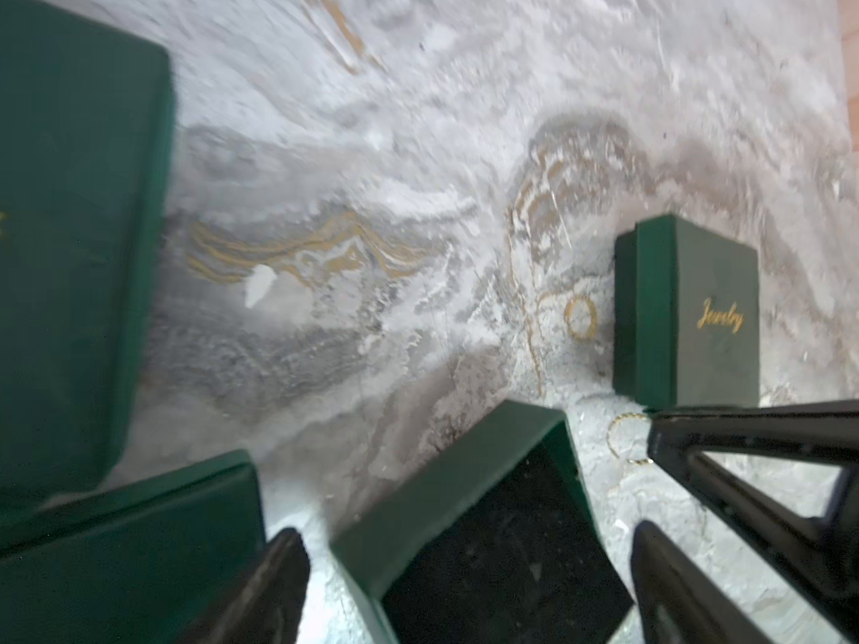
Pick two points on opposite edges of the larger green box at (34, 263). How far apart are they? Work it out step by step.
Real size ≈ 8.4 cm
Edge pixels: (34, 0), (34, 502)
Size in the image = 502 - 0 = 502 px
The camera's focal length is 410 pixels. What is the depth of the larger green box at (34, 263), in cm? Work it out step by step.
Distance from the camera = focal length * real size / size in the image = 410 * 8.4 / 502 = 6.9 cm
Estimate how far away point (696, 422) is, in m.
0.147
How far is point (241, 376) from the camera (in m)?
0.120
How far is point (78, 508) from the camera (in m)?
0.094
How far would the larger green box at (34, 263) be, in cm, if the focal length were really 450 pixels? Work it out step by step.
Distance from the camera = focal length * real size / size in the image = 450 * 8.4 / 502 = 7.5 cm
